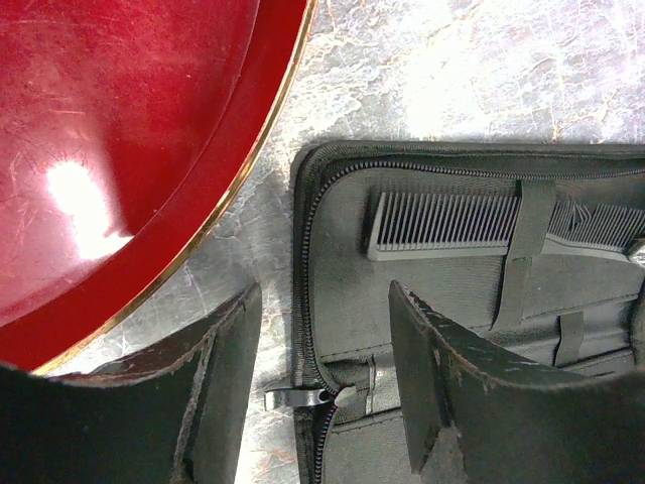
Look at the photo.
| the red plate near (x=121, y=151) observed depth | 12 centimeters |
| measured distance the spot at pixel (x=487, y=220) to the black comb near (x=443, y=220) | 2 centimeters |
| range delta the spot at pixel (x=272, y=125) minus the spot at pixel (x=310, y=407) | -6 centimeters |
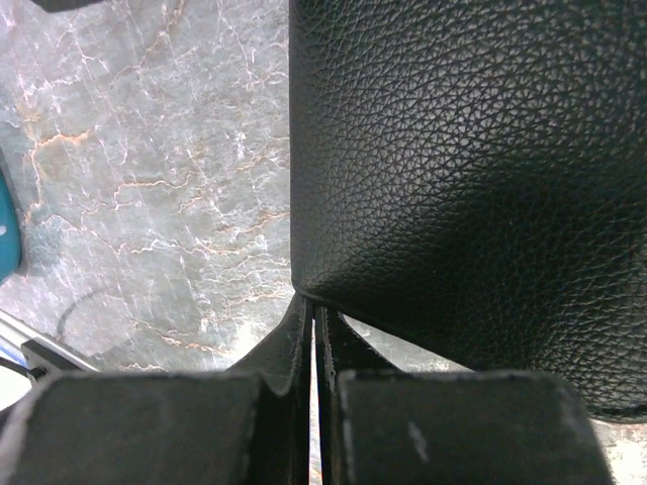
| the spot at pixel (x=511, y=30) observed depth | 8 centimeters |
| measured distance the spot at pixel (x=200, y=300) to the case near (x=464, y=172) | 15 centimeters |
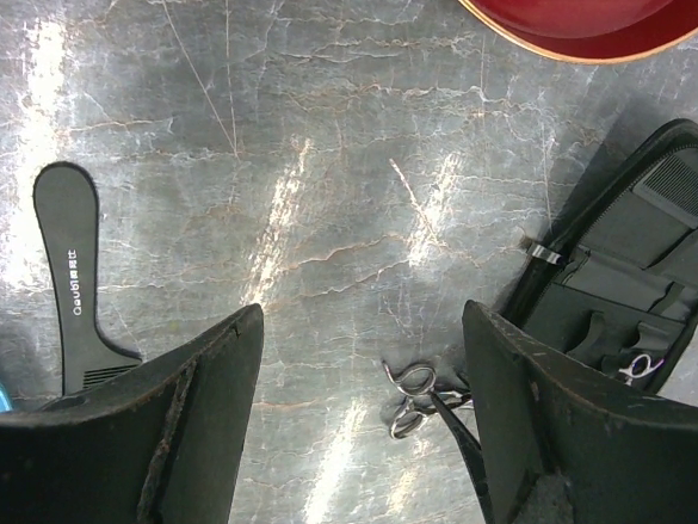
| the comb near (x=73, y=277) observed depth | 20 centimeters |
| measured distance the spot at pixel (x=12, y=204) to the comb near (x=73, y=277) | 4 centimeters |
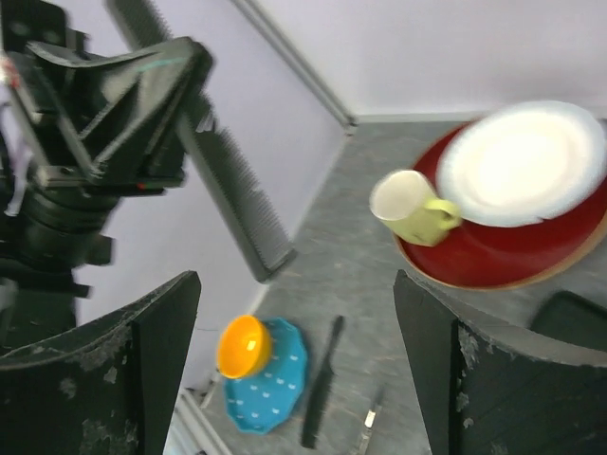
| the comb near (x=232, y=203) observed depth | 17 centimeters |
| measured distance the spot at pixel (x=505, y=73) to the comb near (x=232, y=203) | 57 centimeters |
